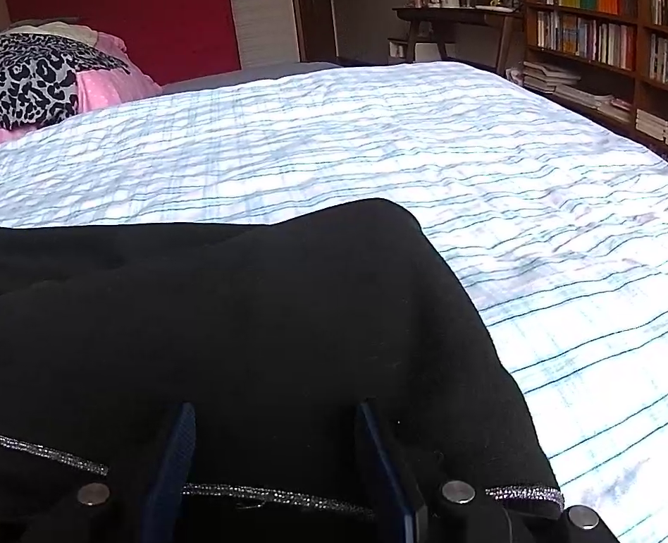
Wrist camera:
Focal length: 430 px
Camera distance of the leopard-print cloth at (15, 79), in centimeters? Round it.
81 centimeters
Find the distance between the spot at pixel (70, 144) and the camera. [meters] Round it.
0.53 meters
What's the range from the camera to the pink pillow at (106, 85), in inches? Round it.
38 inches
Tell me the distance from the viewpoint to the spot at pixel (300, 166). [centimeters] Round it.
37 centimeters
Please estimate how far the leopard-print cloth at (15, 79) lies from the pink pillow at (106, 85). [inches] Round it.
10 inches
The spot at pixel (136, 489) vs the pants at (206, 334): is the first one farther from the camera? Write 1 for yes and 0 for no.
0
